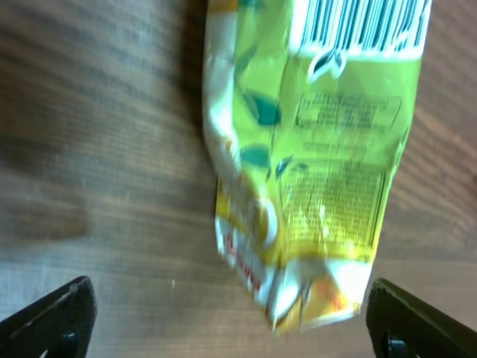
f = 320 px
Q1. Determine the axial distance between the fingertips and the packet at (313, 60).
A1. approximately 15 millimeters

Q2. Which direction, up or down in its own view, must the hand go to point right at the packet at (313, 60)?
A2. up

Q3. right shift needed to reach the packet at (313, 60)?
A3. yes

